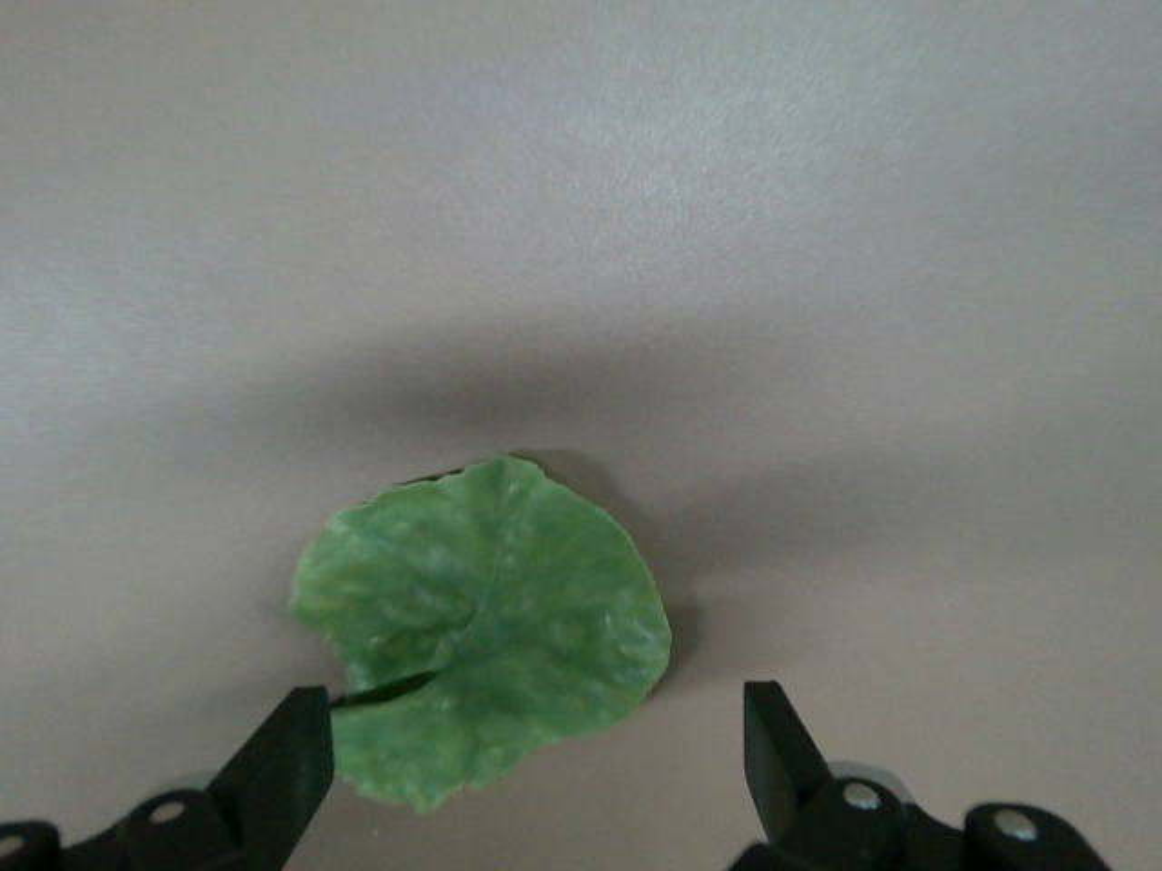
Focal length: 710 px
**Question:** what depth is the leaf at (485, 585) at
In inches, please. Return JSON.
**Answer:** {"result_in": 9.1}

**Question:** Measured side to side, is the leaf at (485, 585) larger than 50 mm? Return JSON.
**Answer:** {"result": true}

